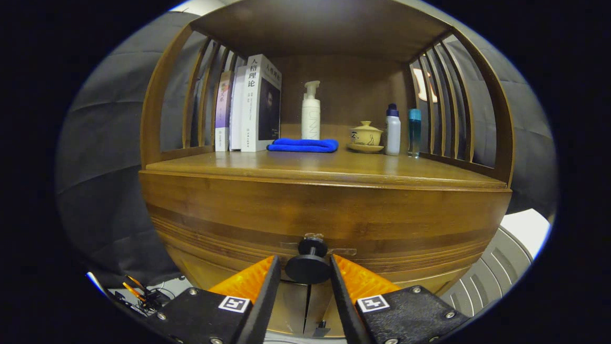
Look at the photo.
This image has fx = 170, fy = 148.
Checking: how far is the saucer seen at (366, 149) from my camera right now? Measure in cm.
Approximately 36.1 centimeters.
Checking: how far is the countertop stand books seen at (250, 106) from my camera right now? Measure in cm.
Approximately 32.1 centimeters.
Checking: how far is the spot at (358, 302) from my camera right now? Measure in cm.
Approximately 5.5 centimeters.
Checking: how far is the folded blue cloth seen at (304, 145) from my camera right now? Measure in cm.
Approximately 35.0 centimeters.
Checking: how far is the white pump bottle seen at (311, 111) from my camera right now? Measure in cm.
Approximately 37.6 centimeters.
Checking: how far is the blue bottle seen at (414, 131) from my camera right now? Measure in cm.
Approximately 36.4 centimeters.
